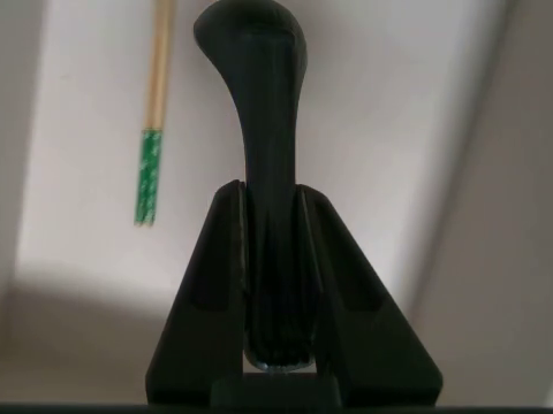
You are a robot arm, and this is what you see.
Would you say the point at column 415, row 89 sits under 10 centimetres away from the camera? Nope
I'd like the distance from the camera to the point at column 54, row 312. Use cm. 29.4 centimetres
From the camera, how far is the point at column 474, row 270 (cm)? 25.6 centimetres
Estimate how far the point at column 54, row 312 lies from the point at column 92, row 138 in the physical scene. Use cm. 14.8 centimetres
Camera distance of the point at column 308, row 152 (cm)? 29.2 centimetres
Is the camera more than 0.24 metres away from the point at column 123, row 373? Yep
